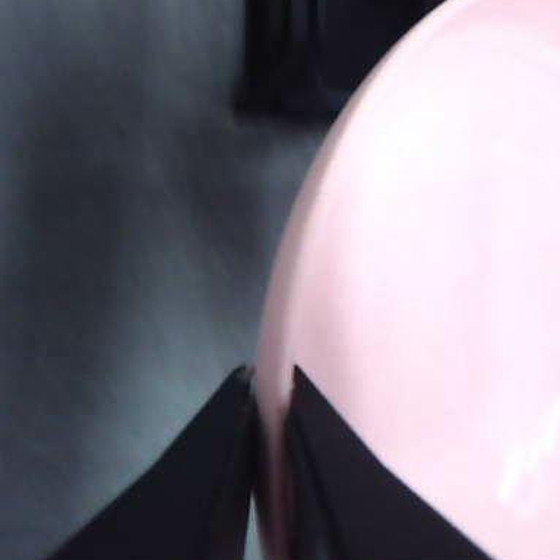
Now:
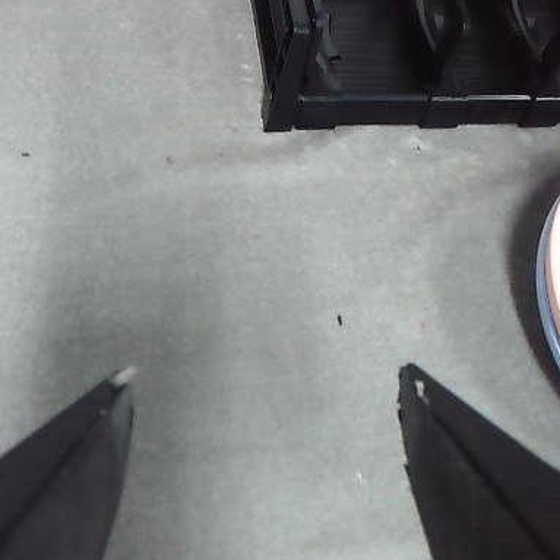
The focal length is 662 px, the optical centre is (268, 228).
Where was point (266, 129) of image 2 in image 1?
[231, 110]
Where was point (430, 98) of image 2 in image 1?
hidden
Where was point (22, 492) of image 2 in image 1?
on the gripper
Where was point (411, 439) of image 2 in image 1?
on the gripper
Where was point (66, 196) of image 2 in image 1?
out of view
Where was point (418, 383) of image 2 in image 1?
on the gripper
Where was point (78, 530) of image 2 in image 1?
on the gripper
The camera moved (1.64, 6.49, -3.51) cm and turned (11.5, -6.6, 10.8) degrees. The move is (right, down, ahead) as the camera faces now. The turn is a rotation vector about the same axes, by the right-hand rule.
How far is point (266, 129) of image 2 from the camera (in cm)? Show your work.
Match in image 1: (231, 110)
Lens distortion: small
Corrected for the turn = (231, 110) rotated by (-11.5, 6.6, -10.8) degrees = (298, 245)
Parallax in y = 245 - 129 = 116 px
Pixels from centre = 245 - 228 = 17 px
Depth = (focal length × move down - pixels from centre × move ahead) / parallax = (662 × 6.49 - 17 × (-3.51)) / 116 = (4296.38 - (-59.67)) / 116 = 4356.05 / 116 = 37.6 cm
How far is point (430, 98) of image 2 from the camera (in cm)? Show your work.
Match in image 1: hidden, so can't triangulate
Depth by eye ≈ 37.8 cm
